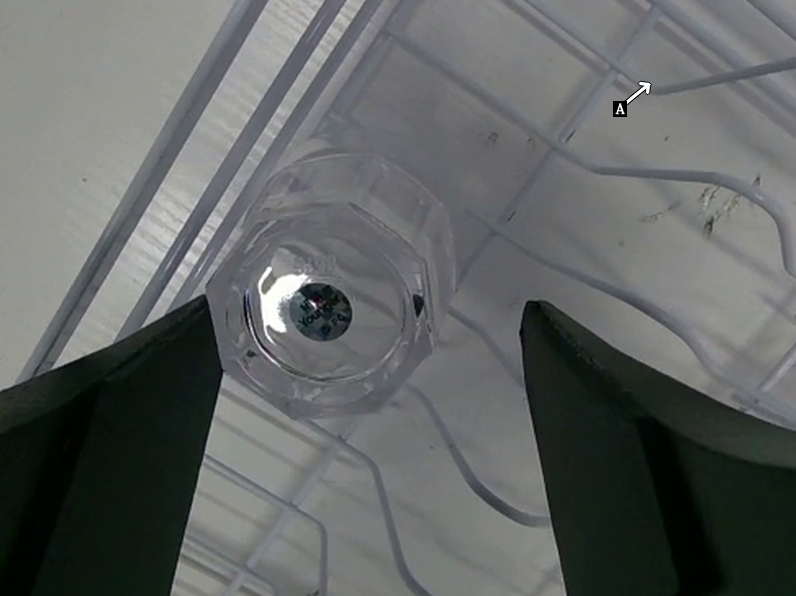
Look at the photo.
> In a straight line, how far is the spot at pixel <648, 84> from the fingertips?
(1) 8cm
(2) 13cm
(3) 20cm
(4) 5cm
2
